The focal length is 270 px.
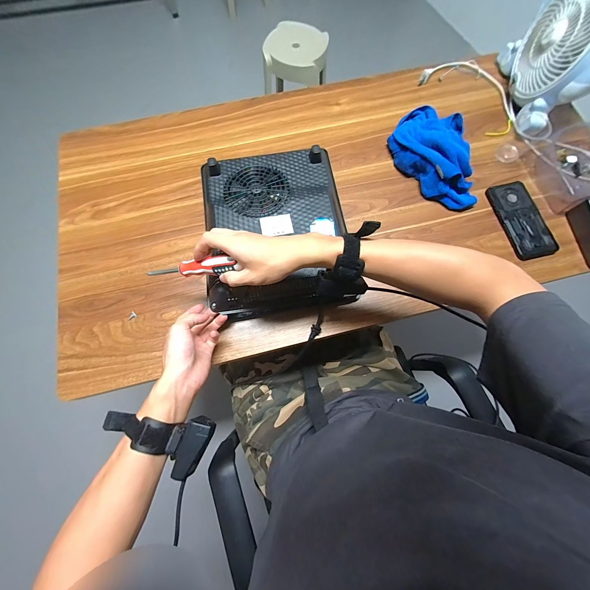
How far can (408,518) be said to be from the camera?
22.6 centimetres

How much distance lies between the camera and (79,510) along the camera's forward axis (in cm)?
28.9

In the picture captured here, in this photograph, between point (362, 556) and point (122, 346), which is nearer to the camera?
point (362, 556)

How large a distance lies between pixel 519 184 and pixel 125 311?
33.12 inches

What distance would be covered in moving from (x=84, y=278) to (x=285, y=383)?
0.461 meters

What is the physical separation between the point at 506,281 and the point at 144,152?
70.9cm

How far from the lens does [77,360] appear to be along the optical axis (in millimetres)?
477

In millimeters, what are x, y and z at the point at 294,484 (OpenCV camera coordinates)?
(-1, 246, 348)

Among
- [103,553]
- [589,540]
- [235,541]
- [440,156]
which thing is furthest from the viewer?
[440,156]

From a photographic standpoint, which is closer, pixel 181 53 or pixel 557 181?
pixel 557 181

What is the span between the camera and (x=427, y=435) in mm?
333

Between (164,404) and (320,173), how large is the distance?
48.2cm

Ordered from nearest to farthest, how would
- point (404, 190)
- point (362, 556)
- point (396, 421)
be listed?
point (362, 556) < point (396, 421) < point (404, 190)

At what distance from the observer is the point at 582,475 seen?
0.200 metres

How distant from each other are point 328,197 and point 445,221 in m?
0.258

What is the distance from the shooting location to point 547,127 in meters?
0.562

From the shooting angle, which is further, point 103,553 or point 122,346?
point 122,346

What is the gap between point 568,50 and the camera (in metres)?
0.541

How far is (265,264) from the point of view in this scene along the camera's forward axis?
338 mm

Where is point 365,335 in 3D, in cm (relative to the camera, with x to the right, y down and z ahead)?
(17.8, 10.4, 68.2)

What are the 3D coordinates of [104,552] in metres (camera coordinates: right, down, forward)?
(-0.195, 0.264, 0.276)

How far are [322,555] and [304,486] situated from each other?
11.3 cm

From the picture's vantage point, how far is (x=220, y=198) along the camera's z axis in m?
0.505
